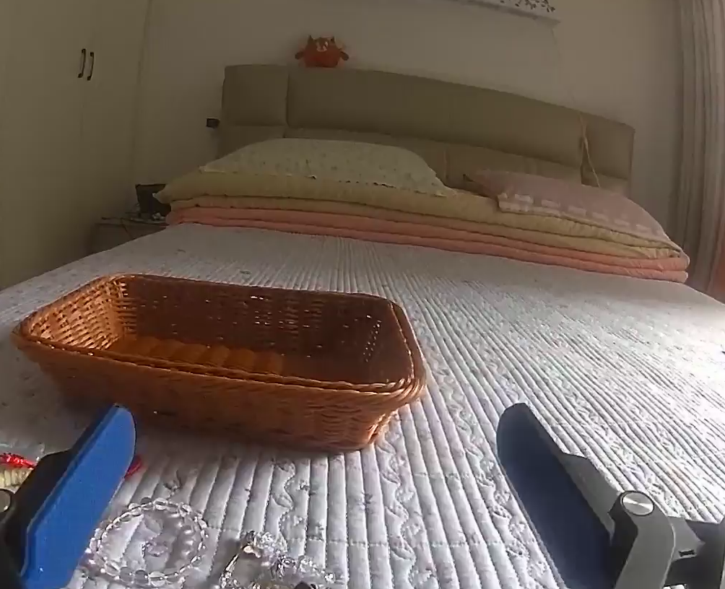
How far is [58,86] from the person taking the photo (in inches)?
48.17

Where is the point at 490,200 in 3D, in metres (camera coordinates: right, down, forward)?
(0.382, -0.275, 1.262)

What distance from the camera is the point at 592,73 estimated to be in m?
1.778

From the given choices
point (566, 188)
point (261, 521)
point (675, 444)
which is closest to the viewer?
point (261, 521)

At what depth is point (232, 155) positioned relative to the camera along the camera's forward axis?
129.3cm

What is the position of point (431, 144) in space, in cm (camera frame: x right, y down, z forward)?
(28.9, -60.7, 173.6)

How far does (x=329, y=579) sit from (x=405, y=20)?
6.836 ft

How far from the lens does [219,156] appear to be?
1.776 m

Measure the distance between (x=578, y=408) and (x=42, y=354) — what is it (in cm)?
43.9

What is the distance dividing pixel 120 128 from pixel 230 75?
594mm

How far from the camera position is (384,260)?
0.987 meters

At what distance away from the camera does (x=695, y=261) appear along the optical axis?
1757mm

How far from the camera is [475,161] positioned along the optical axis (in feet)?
5.649

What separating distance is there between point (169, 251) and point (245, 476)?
68.3 cm

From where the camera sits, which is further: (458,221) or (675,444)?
(458,221)

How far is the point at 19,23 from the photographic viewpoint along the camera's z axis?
90.8cm

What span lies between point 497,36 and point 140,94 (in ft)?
5.654

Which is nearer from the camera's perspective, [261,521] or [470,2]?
[261,521]

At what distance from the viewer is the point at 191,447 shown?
262 mm

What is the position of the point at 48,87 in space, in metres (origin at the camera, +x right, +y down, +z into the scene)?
(-1.102, -0.745, 1.167)

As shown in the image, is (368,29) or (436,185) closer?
(436,185)

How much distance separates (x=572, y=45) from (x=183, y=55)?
1.879 metres

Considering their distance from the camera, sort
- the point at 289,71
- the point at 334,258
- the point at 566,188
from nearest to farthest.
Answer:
the point at 334,258 → the point at 566,188 → the point at 289,71
